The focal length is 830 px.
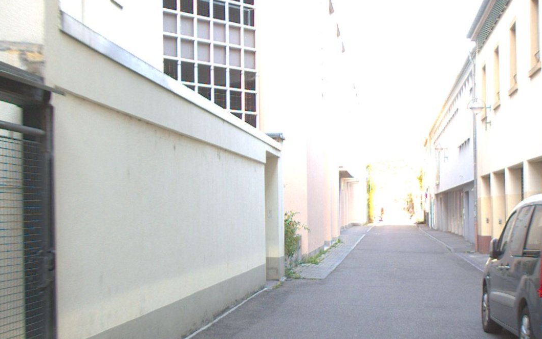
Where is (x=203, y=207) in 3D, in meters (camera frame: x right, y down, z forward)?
(-0.89, 0.48, 11.15)

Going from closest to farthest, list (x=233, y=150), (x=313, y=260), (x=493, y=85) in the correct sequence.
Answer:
(x=233, y=150) → (x=313, y=260) → (x=493, y=85)

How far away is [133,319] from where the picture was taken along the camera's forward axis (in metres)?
8.04

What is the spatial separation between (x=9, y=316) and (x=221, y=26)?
736 inches

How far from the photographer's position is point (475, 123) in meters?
32.5

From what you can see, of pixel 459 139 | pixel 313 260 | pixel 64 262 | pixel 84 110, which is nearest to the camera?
pixel 64 262

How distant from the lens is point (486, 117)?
29.1 metres

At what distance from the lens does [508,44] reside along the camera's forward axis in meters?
24.1

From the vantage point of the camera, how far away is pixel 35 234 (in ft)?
19.5

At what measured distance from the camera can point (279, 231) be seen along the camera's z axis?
18700mm

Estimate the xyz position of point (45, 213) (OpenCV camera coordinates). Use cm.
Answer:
(-157, 30, 594)

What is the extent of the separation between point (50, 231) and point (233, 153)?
7.50m

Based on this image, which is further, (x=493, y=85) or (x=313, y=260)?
(x=493, y=85)

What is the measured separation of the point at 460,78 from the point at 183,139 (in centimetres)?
3066

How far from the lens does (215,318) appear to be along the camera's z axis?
1152 centimetres

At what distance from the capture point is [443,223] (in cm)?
5655

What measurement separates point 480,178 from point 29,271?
27.4 meters

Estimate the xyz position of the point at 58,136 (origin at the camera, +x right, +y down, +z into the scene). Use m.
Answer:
(-1.59, -0.23, 6.38)

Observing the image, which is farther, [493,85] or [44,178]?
[493,85]

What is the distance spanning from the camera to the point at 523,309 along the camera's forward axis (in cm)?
854

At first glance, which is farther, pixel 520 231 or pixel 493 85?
pixel 493 85

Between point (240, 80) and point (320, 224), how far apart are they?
587 cm

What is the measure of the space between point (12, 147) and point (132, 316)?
2.46 m
